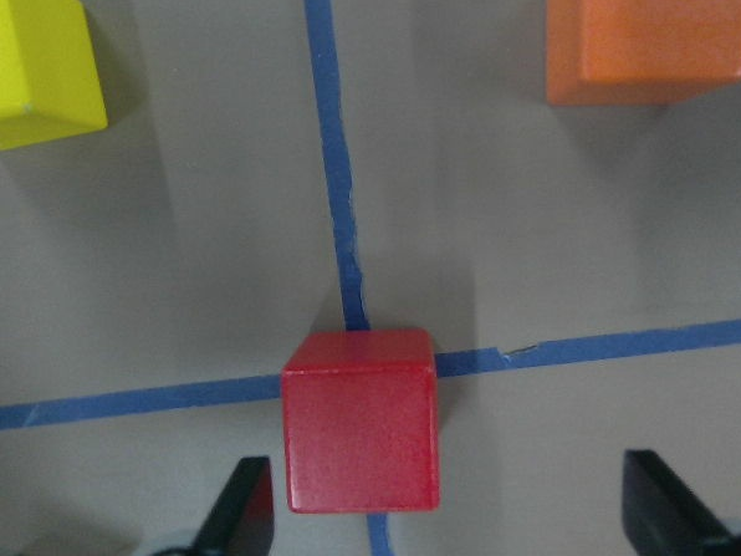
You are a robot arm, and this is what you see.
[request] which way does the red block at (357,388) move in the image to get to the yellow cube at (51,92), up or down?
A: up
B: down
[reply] A
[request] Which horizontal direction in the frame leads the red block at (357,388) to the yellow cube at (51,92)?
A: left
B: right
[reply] A
